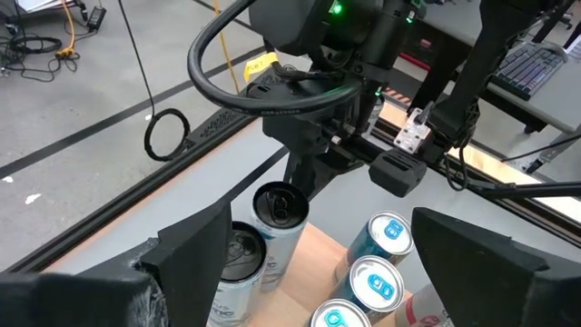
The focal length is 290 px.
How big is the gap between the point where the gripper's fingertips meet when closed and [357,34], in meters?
0.160

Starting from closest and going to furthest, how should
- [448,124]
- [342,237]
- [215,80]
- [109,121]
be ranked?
1. [342,237]
2. [448,124]
3. [109,121]
4. [215,80]

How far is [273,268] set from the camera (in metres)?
0.319

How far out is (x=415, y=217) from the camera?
0.338 feet

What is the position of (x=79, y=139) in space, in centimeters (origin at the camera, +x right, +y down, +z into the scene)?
(-115.7, -14.5, 157.7)

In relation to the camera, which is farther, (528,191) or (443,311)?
(528,191)

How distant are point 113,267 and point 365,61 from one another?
216 mm

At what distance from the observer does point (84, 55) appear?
81.87 inches

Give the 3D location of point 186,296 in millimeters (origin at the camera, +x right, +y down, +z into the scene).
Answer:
(-27, 32, 73)

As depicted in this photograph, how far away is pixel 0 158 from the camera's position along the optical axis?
4.635ft

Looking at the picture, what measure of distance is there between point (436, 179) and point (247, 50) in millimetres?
2287

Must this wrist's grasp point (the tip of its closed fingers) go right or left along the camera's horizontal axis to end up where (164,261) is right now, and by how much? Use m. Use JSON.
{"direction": "left", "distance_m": 0.038}

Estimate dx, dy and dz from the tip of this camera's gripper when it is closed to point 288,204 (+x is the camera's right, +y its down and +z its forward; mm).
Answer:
(-15, 18, 177)

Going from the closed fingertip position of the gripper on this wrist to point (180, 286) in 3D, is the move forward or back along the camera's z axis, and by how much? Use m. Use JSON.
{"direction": "back", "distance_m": 0.040}

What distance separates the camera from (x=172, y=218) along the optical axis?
1.506 ft

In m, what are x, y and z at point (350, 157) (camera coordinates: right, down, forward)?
(0.053, -0.008, 0.269)

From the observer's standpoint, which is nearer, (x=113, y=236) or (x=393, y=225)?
(x=393, y=225)

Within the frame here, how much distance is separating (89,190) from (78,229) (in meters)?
1.178

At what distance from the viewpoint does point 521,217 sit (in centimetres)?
60.3

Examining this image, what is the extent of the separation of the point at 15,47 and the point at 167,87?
1.026 metres

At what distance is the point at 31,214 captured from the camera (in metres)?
1.251

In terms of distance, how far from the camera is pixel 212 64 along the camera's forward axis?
7.550 feet

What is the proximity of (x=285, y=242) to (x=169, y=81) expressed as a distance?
82.25 inches

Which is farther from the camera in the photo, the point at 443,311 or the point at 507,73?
the point at 507,73

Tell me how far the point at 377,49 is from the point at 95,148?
1738 millimetres

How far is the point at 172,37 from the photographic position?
2461 mm

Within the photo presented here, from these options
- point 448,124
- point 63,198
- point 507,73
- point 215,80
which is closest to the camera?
point 448,124
